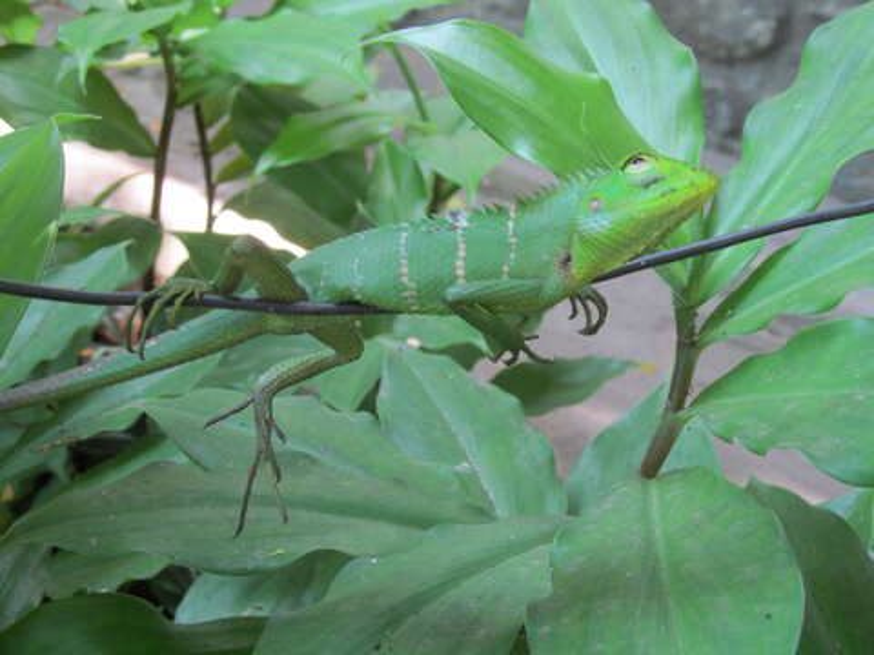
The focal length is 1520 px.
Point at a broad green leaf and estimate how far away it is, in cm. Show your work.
Location: (304, 437)
Endpoints: (144, 408), (483, 499)
Size in pixels = sqrt((483 - 144)**2 + (499 - 408)**2) = 351 px
True size ~ 8.6 cm
Distance = focal length * true size / size in pixels = 1520 * 8.6 / 351 = 37.2 cm
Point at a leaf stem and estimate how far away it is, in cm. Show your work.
Location: (164, 126)
Endpoints: (157, 222), (166, 39)
Size in pixels = sqrt((166 - 157)**2 + (222 - 39)**2) = 183 px
True size ~ 5.9 cm
Distance = focal length * true size / size in pixels = 1520 * 5.9 / 183 = 49.0 cm
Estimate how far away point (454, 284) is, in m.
0.305
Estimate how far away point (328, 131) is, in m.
0.493
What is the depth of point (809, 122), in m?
0.346
